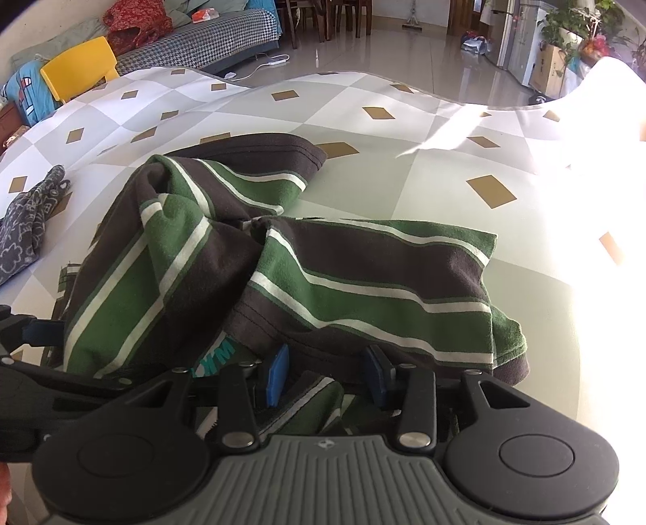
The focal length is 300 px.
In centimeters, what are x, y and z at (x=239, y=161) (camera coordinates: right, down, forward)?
(-6.4, -8.9, 20.7)

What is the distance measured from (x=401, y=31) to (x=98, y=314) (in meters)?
4.06

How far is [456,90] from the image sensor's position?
4.268 ft

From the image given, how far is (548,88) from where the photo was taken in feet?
3.76

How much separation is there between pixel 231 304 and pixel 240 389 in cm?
7.3

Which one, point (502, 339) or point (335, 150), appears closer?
point (502, 339)

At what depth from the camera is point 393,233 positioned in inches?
6.45

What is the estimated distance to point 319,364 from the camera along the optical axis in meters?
0.14

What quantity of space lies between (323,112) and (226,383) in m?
0.45

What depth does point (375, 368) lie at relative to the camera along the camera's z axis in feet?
0.35

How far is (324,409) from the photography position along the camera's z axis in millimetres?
125

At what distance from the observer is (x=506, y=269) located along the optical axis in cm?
20.5

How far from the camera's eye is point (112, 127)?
523 mm

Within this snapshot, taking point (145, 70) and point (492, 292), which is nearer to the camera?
point (492, 292)

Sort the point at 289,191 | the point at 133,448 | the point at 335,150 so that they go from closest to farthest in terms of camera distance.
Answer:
the point at 133,448
the point at 289,191
the point at 335,150

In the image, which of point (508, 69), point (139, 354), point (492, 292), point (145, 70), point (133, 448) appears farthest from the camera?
point (508, 69)

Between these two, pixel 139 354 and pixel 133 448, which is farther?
pixel 139 354

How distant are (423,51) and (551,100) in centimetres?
124.2

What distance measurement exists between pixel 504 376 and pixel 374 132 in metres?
0.36

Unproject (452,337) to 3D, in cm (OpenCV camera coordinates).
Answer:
(6.2, 2.8, 13.4)

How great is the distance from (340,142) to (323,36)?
248.9cm

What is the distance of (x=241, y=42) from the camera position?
51.28 inches

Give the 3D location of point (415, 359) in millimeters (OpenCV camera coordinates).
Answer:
(43, 37, 135)
